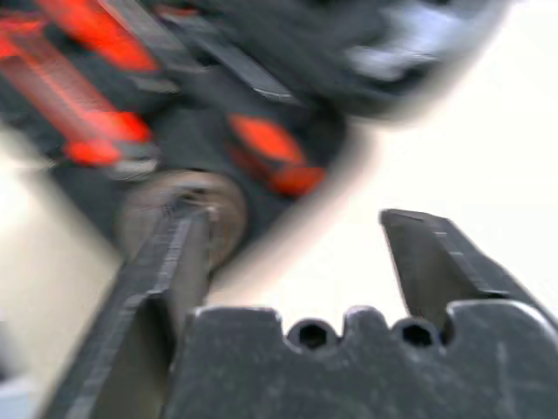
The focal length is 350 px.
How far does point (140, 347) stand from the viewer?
0.063m

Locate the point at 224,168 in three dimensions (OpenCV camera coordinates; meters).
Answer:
(-0.026, -0.019, 0.177)

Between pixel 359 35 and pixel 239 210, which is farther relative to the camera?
pixel 359 35

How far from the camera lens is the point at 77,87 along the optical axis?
186 mm

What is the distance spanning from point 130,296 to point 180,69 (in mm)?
163

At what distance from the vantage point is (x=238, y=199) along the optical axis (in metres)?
0.172

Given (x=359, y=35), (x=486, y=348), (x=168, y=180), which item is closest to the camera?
(x=486, y=348)

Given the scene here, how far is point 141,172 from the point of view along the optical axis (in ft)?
0.565

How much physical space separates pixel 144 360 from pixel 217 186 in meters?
0.112

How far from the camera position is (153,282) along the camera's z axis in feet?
0.214

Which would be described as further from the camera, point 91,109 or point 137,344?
point 91,109

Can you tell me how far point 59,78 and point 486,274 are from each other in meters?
0.215

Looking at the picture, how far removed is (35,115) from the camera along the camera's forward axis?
0.179 metres

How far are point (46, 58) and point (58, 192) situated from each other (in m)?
0.081

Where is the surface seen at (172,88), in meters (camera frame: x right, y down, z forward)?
(-0.057, -0.064, 0.192)

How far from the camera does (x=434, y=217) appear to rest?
8.6 centimetres

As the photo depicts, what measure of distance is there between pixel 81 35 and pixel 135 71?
1.61 inches

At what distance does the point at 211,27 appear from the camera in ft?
0.679

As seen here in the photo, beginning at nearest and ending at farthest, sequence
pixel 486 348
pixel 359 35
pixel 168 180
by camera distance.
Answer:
pixel 486 348 < pixel 168 180 < pixel 359 35

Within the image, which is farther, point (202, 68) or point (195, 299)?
point (202, 68)

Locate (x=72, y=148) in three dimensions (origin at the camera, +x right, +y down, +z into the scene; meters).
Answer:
(-0.101, -0.028, 0.173)

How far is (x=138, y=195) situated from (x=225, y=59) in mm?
93

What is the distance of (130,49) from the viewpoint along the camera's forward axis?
0.197 m
